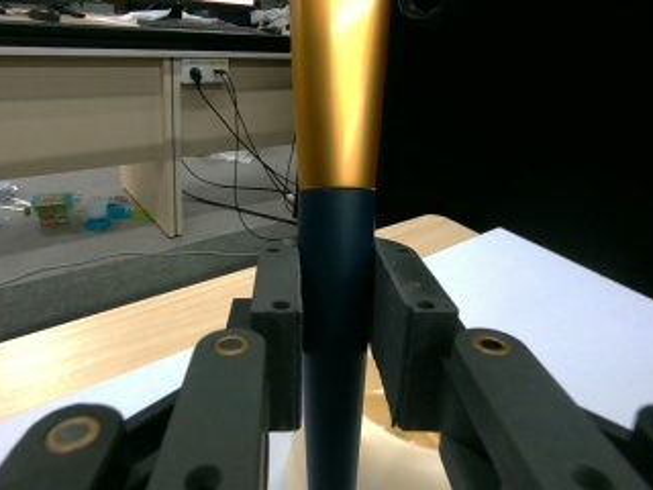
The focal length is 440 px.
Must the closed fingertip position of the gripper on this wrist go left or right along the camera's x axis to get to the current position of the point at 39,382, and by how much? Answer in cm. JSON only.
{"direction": "left", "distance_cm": 20.7}

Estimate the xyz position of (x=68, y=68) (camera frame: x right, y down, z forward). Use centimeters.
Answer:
(-76.2, -52.2, 124.4)

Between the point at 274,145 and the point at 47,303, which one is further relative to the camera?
the point at 274,145

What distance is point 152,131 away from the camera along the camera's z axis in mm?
1487

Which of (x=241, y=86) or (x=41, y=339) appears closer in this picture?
(x=41, y=339)

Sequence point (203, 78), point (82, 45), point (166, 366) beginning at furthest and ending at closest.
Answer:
point (203, 78) → point (82, 45) → point (166, 366)

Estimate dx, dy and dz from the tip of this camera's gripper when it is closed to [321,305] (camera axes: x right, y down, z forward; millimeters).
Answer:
(-4, 6, -19)

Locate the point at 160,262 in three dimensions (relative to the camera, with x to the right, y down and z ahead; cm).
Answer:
(-61.7, 6.4, 159.7)

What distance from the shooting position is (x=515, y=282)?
1.575 ft

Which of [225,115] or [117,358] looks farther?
[225,115]

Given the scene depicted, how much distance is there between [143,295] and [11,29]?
0.865m

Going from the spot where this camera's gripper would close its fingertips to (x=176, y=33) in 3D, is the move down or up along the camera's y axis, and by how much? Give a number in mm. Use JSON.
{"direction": "up", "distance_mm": 467}

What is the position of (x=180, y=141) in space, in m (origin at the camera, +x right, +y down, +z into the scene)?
(-0.527, -0.372, 1.559)

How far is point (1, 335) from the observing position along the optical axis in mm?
1163

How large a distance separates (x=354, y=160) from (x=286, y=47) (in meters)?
1.157

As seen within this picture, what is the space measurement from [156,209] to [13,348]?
5.117ft

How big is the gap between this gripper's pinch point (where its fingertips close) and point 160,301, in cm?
33.7

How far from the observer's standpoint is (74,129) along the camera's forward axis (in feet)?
4.389

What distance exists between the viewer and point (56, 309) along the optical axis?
1.294 m

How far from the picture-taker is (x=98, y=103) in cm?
134.0

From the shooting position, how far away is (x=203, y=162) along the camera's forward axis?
2439 mm

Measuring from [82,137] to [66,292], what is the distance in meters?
0.503

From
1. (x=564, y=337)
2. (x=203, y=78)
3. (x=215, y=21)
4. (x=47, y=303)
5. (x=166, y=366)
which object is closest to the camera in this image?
(x=166, y=366)

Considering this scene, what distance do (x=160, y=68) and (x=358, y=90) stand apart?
1520 mm

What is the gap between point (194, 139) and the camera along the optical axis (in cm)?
159.4

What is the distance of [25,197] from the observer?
6.021ft

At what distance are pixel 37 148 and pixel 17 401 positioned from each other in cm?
129.1
